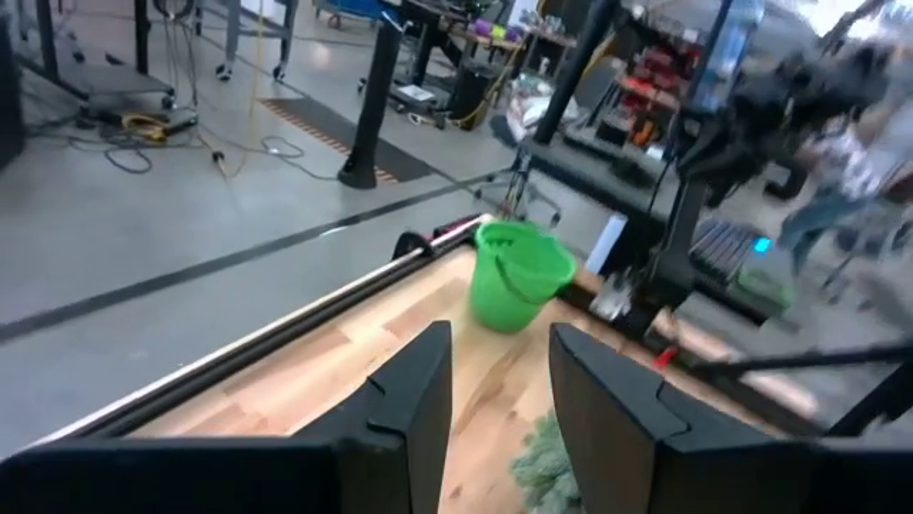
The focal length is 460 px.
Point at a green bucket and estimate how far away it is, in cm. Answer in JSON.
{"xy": [500, 291], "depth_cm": 69.7}
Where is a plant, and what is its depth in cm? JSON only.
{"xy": [544, 473], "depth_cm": 42.9}
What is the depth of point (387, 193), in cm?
299.0
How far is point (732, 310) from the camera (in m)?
1.066
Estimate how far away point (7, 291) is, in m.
1.505
